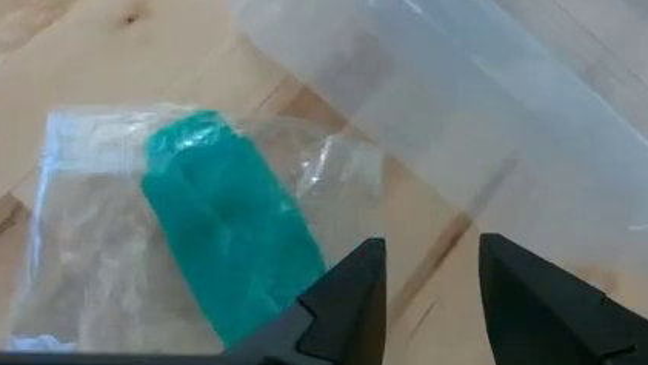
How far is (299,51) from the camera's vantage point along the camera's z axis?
26.5 centimetres

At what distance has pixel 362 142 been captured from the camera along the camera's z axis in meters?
0.265

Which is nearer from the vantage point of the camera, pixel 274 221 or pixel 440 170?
pixel 274 221

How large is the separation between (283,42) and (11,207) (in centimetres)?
14.5

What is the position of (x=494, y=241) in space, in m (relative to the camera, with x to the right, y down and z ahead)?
(0.033, 0.011, 0.094)

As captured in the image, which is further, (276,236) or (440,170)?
(440,170)

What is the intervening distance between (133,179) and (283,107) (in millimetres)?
79

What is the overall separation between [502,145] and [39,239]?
238 mm

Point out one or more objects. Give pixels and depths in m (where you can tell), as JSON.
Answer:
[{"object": "green fabric bandage roll", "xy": [228, 230], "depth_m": 0.216}, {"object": "crinkly clear plastic bag", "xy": [88, 242]}]

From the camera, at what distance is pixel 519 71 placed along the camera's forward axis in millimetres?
292

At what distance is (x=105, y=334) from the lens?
0.231 meters

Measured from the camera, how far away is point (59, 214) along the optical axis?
0.765 ft

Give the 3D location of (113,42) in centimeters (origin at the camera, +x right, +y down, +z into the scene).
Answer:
(-9.9, -6.7, 24.7)

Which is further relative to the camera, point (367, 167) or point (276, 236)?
point (367, 167)

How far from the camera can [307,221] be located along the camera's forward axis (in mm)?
254

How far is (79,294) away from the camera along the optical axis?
0.231 metres

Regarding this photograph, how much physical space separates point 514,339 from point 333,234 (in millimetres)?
177

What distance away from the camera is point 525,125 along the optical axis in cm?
28.8
